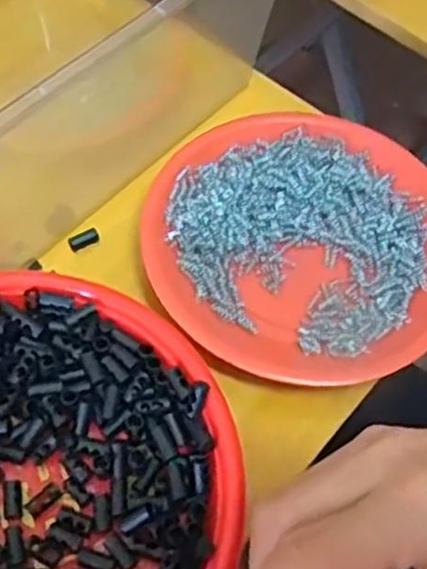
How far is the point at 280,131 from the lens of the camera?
484 mm

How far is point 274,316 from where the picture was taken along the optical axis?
43.2 cm

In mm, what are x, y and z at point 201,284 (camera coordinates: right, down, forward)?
(-7, 0, 432)

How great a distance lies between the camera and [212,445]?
369mm

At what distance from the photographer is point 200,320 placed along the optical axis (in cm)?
40.9

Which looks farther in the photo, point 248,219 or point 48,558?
point 248,219

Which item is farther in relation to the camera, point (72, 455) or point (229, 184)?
point (229, 184)

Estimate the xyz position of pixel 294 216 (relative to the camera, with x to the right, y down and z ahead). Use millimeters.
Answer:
(52, -44, 459)

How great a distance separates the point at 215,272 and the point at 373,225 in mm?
109

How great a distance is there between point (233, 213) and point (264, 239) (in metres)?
0.03

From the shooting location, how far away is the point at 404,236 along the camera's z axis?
0.45 meters

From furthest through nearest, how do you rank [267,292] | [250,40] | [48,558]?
1. [250,40]
2. [267,292]
3. [48,558]

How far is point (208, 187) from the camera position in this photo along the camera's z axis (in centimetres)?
45.5

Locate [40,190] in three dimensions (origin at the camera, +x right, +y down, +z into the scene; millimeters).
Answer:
(-111, -61, 461)

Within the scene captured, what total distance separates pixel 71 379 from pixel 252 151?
7.56 inches

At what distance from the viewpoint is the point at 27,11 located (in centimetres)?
56.0

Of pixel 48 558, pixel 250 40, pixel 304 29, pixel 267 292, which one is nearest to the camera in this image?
pixel 48 558

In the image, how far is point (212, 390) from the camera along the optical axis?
381 mm

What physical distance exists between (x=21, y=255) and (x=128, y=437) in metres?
0.14

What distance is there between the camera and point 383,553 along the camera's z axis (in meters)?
0.23

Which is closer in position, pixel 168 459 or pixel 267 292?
pixel 168 459

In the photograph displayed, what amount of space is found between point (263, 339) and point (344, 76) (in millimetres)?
592

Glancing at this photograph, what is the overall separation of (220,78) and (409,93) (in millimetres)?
791
